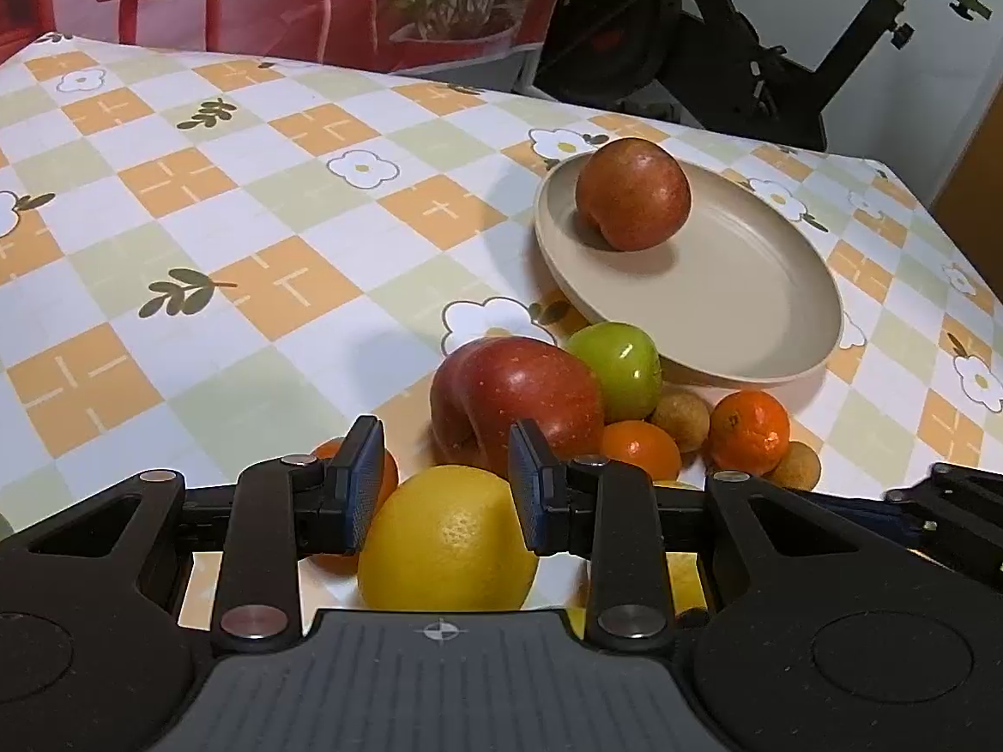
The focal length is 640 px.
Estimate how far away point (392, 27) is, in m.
1.048
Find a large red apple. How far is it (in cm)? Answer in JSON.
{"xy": [496, 381], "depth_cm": 21.1}
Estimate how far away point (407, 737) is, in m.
0.045
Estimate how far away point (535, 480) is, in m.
0.116
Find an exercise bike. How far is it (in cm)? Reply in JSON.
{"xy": [625, 32], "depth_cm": 130.5}
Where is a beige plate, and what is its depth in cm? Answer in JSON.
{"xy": [734, 299], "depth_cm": 35.3}
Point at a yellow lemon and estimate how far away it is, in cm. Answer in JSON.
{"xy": [444, 547], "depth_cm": 15.1}
